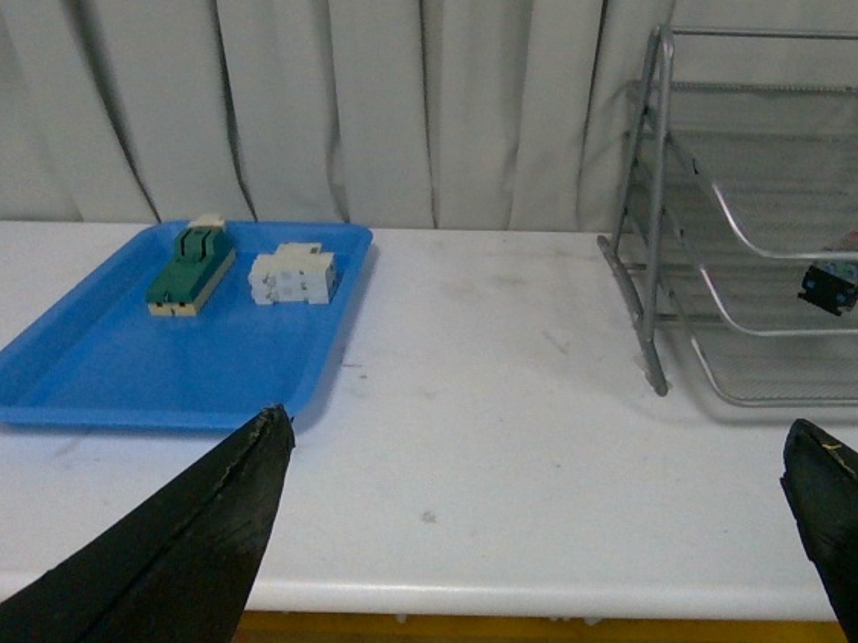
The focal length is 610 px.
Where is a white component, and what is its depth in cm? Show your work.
Location: (298, 272)
Edges: (249, 274), (333, 272)
Size in the image = sqrt((333 - 249)**2 + (274 - 272)**2) = 84 px
Physical size ~ 8.2 cm
Distance from the camera = focal length * physical size / size in the image = 610 * 8.2 / 84 = 59.5 cm
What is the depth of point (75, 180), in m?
0.70
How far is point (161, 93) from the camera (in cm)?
65.3
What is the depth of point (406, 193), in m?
0.72
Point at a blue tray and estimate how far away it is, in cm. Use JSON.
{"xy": [95, 364], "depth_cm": 52.7}
